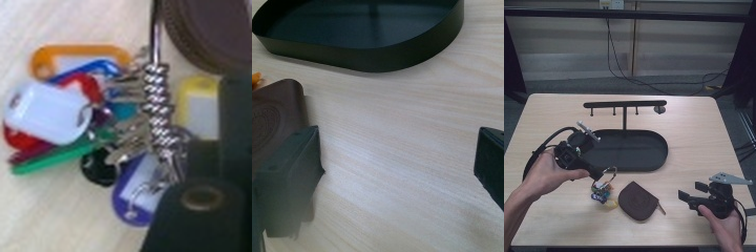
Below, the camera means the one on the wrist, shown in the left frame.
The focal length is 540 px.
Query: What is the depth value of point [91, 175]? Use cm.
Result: 24.0cm
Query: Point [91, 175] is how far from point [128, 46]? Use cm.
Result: 6.2cm
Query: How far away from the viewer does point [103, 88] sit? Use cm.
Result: 23.5cm
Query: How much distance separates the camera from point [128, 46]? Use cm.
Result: 25.4cm
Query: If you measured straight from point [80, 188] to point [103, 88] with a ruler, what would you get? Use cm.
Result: 4.6cm
